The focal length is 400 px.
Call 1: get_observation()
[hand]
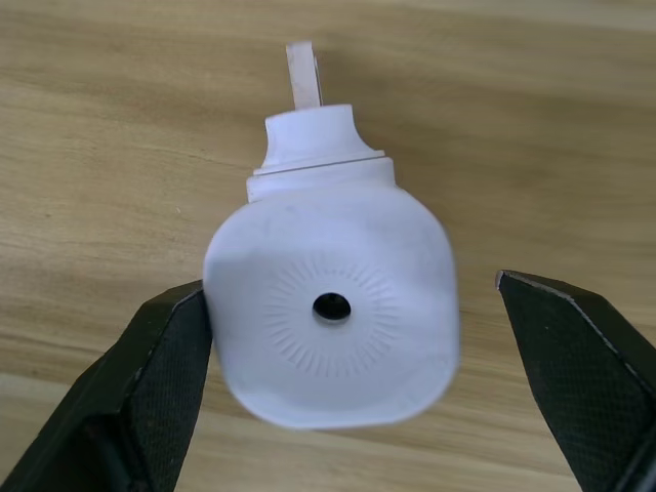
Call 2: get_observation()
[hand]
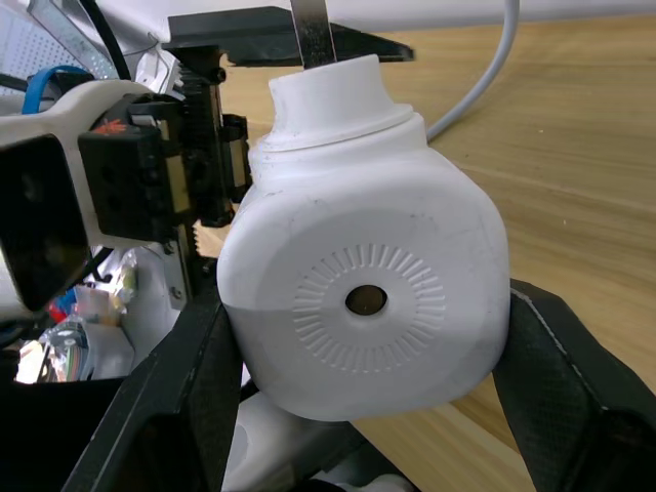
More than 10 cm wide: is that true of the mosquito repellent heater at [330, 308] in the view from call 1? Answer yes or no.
No.

